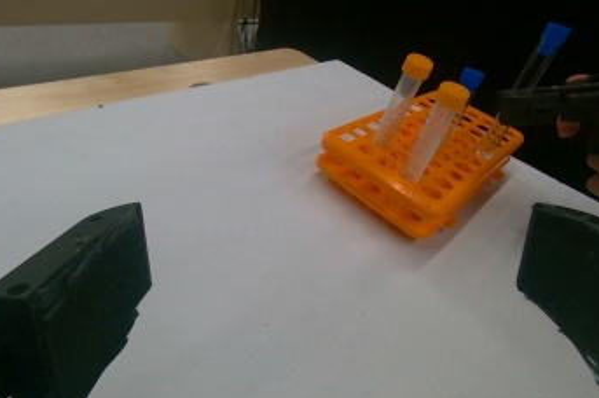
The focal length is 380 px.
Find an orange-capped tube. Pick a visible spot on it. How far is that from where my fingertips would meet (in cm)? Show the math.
Where the fingertips would meet: at (327, 231), depth ≈ 11.2 cm
Orange-capped tube: at (418, 65), depth ≈ 28.3 cm
Forward = object depth − fingertip depth = 28.3 − 11.2 = 17.1 cm
Right of the fingertips ≈ 8.5 cm
Down from the fingertips ≈ -11.4 cm
Straight-line distance = √(forward² + right² + down²) = √(17.1² + 8.5² + (-11.4)²) = 22.2 cm
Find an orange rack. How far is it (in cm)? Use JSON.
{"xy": [418, 205], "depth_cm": 29.4}
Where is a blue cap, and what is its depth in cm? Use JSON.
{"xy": [556, 32], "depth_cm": 27.6}
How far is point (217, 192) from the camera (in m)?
0.319
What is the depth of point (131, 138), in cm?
34.9
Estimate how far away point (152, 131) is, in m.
0.363
